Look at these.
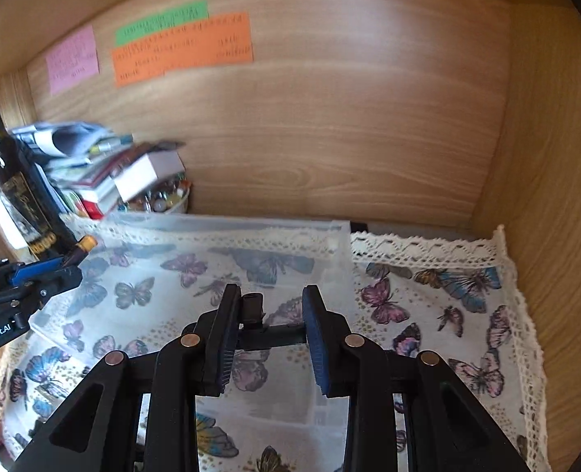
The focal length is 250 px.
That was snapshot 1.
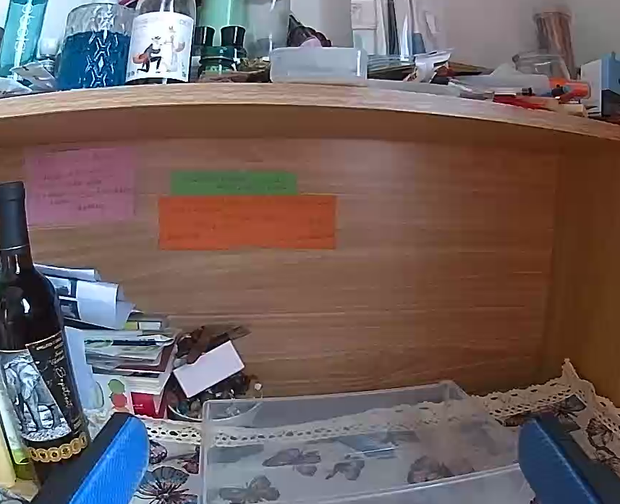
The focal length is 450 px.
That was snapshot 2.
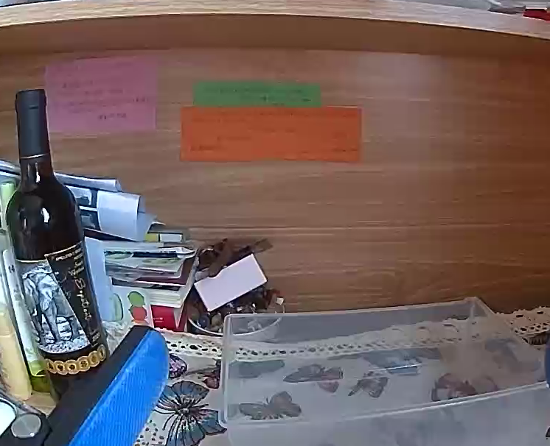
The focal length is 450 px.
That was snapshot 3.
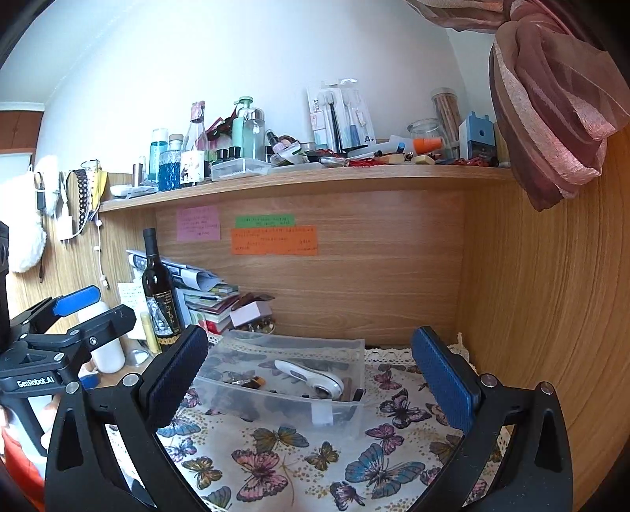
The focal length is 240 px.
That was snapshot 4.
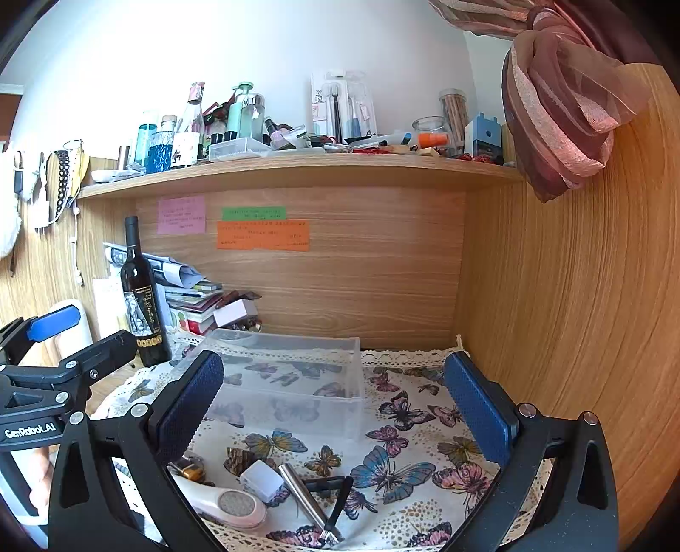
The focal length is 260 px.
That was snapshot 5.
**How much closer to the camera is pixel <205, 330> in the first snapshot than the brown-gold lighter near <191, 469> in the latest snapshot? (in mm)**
119 millimeters

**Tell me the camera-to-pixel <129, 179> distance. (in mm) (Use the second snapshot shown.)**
479 millimeters

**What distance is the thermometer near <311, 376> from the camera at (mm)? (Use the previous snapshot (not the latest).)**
363 millimeters

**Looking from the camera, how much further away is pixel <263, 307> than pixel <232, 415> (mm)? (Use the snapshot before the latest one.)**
223 millimeters

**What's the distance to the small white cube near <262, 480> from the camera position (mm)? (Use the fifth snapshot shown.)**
194 millimeters

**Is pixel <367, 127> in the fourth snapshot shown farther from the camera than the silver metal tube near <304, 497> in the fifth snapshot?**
yes

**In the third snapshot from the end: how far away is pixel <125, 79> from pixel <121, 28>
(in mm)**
173 millimeters

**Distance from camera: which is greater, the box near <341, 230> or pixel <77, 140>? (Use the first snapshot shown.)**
pixel <77, 140>

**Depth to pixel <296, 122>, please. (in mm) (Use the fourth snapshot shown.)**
481 millimeters

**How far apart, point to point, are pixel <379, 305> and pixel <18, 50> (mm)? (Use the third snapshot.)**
538 millimeters

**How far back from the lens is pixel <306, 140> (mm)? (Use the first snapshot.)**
290 millimeters

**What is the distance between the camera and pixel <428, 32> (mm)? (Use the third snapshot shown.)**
313 millimeters

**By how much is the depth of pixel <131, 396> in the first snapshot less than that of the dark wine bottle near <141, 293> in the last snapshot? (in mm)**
321 millimeters

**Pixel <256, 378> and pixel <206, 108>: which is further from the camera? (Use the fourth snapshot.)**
pixel <206, 108>

